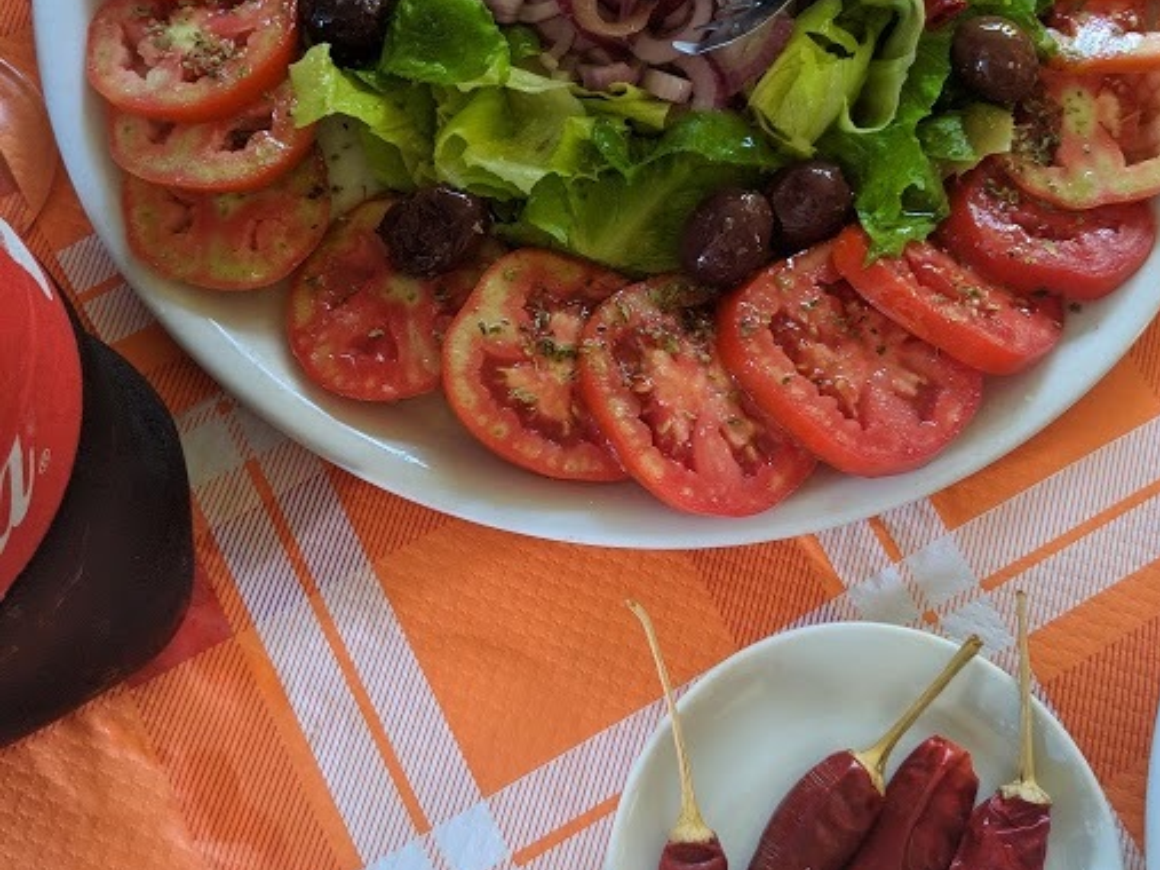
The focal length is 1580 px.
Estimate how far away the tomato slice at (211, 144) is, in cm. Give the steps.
Edges: (118, 167), (309, 128)
Real span ~ 5.1 cm
Apparent span = sqrt((309 - 118)**2 + (167 - 128)**2) = 195 px
Distance from the camera = focal length * real span / apparent span = 1580 * 5.1 / 195 = 41.3 cm
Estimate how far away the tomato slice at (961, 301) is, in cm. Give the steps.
Edges: (833, 241), (1054, 348)
Real span ~ 6.4 cm
Apparent span = sqrt((1054 - 833)**2 + (348 - 241)**2) = 246 px
Distance from the camera = focal length * real span / apparent span = 1580 * 6.4 / 246 = 41.1 cm
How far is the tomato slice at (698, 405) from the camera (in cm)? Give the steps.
Edges: (606, 300), (754, 516)
Real span ~ 6.7 cm
Apparent span = sqrt((754 - 606)**2 + (516 - 300)**2) = 262 px
Distance from the camera = focal length * real span / apparent span = 1580 * 6.7 / 262 = 40.4 cm
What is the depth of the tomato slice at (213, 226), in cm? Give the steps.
Edges: (127, 240), (331, 214)
Real span ~ 5.4 cm
Apparent span = sqrt((331 - 127)**2 + (240 - 214)**2) = 206 px
Distance from the camera = focal length * real span / apparent span = 1580 * 5.4 / 206 = 41.4 cm
